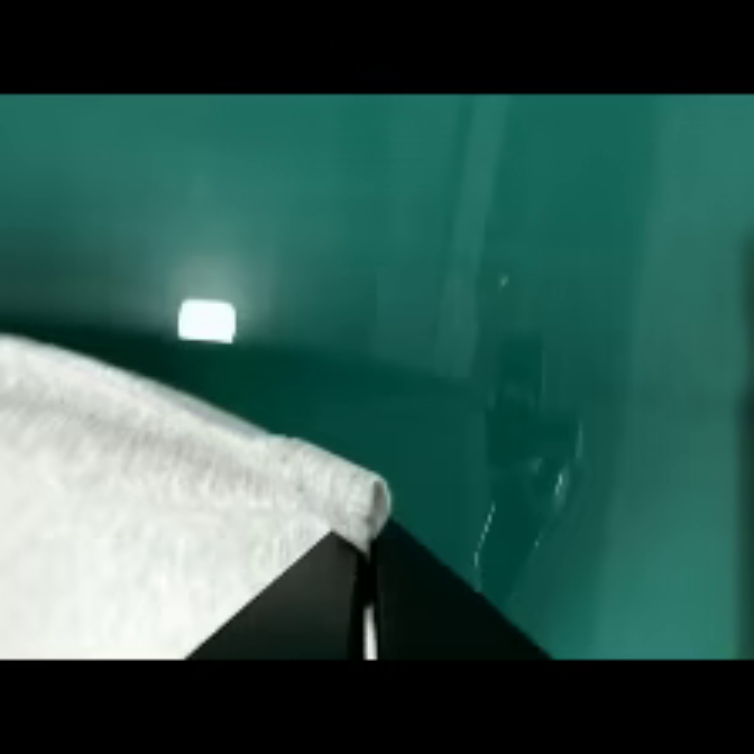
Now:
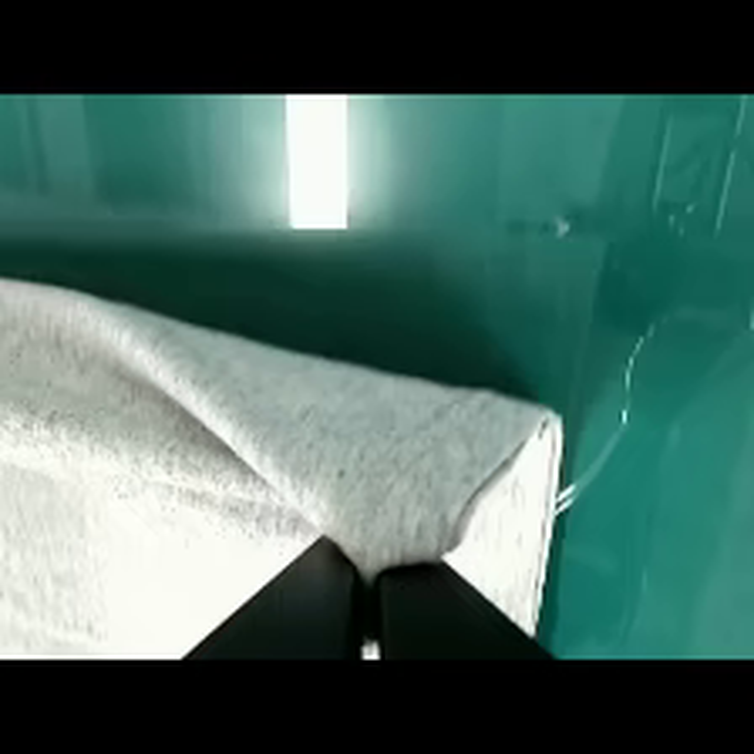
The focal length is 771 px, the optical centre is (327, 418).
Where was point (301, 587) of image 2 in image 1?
on the gripper
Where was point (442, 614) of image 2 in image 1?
on the gripper
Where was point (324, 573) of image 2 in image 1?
on the gripper
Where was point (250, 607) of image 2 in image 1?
on the gripper
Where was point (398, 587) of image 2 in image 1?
on the gripper
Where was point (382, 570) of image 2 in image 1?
on the gripper
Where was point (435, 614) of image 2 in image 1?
on the gripper
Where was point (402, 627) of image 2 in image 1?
on the gripper
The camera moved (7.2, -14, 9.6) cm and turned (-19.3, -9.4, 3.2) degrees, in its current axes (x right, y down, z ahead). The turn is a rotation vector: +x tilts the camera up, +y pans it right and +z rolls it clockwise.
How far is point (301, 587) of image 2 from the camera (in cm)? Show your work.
Match in image 1: it moves with the camera, so can't triangulate
Depth ≈ 12.6 cm
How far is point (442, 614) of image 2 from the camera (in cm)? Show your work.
Match in image 1: it moves with the camera, so can't triangulate
Depth ≈ 11.5 cm
